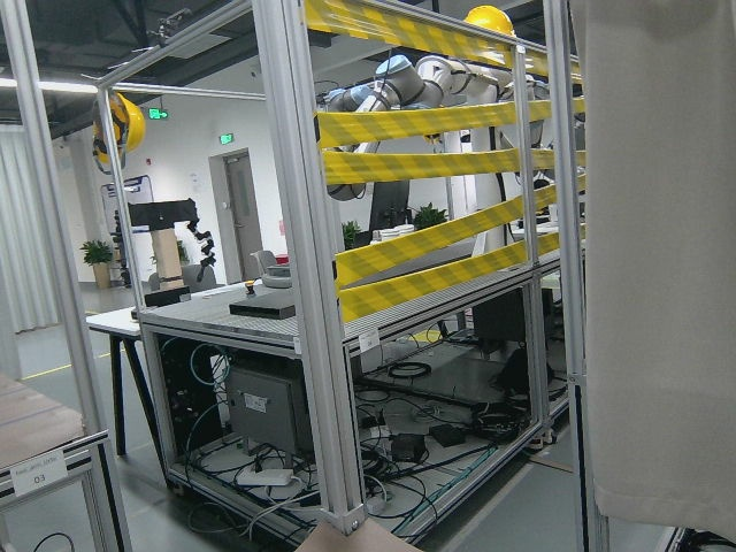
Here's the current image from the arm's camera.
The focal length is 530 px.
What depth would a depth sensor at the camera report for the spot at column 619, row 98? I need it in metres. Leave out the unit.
0.84

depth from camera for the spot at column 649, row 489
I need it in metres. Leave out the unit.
0.90

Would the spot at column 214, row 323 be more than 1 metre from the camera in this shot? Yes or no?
yes

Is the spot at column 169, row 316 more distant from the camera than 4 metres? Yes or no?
no

